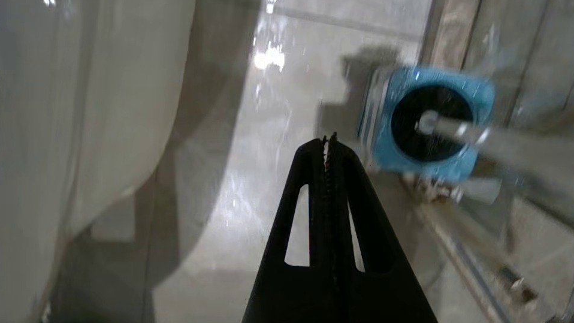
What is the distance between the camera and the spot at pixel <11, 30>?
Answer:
15.1 centimeters.
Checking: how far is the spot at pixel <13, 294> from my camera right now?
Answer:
The depth is 18.8 centimeters.
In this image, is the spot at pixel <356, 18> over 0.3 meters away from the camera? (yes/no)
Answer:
Yes.
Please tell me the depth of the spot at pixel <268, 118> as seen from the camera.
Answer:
Roughly 55.3 centimeters.
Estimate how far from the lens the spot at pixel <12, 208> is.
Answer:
I'd estimate 17.3 centimeters.
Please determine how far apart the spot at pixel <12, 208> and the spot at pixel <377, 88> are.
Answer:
33.9 centimeters or so.
